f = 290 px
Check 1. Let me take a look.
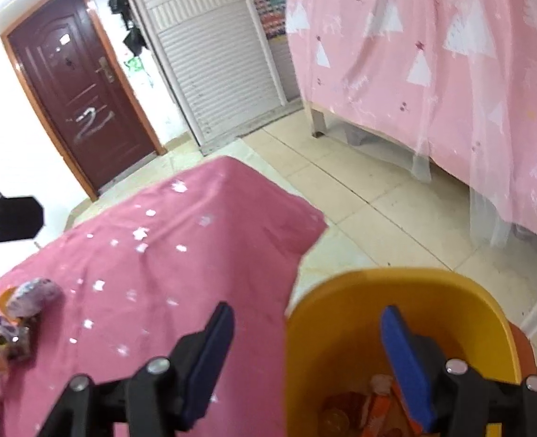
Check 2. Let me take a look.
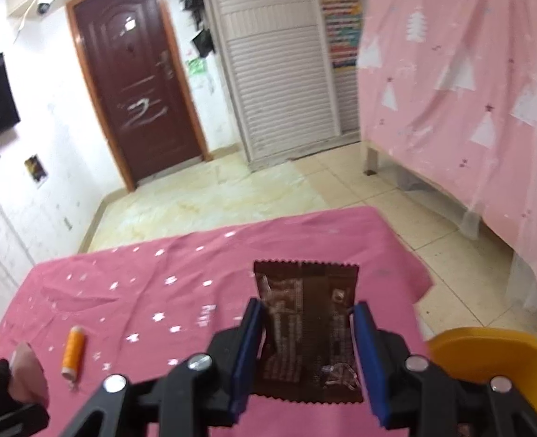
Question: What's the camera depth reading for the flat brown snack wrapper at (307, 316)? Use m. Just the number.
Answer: 0.11

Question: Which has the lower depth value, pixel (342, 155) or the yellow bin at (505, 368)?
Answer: yellow bin at (505, 368)

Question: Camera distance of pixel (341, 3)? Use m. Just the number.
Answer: 1.71

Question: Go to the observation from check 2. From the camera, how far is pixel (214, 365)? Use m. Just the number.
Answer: 0.08

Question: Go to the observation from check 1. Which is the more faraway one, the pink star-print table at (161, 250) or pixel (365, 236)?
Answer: pixel (365, 236)

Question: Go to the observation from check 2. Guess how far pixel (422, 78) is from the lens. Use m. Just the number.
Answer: 1.06

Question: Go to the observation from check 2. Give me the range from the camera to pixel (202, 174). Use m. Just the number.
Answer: 2.49

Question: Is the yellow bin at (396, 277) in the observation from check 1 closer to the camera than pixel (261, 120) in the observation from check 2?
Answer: Yes.

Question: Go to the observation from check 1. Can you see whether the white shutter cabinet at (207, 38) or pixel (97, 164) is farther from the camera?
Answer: pixel (97, 164)

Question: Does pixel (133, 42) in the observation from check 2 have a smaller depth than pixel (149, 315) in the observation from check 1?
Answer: No.

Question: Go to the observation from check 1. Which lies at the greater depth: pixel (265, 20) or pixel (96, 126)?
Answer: pixel (96, 126)

